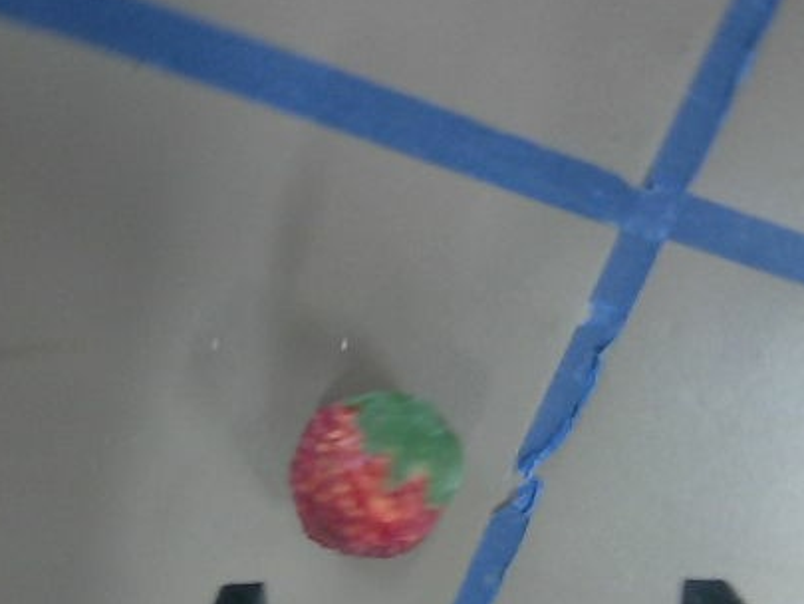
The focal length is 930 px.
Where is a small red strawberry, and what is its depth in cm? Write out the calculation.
Location: (376, 471)
Edge pixels: (346, 554), (404, 393)
Size in the image = √((404 - 346)² + (554 - 393)²) = 171 px
Physical size ≈ 3.5 cm
Depth = focal length × physical size / size in the image = 930 × 3.5 / 171 = 19.0 cm
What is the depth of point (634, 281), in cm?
19.0
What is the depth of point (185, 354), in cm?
18.0
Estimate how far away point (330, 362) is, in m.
0.186
